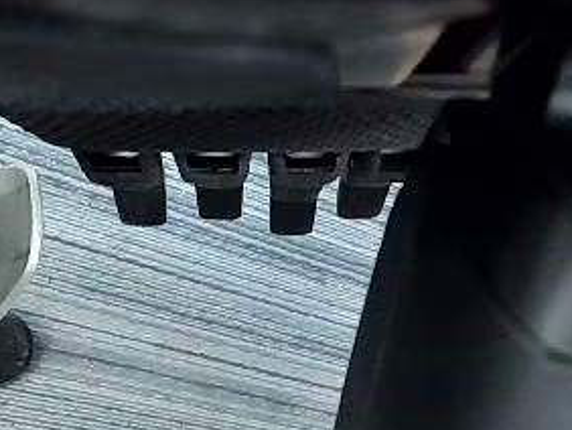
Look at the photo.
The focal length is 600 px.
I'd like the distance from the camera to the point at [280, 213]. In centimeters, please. It's about 14.7 cm away.
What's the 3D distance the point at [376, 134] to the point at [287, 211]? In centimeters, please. Best guess: 6.7 cm.
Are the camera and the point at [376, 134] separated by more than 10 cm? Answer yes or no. No
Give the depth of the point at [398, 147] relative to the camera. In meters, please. The point at [398, 147] sits about 0.084 m away.
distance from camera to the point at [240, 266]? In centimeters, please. Estimated at 53.9 cm.
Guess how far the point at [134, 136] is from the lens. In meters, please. I'd say 0.086 m.
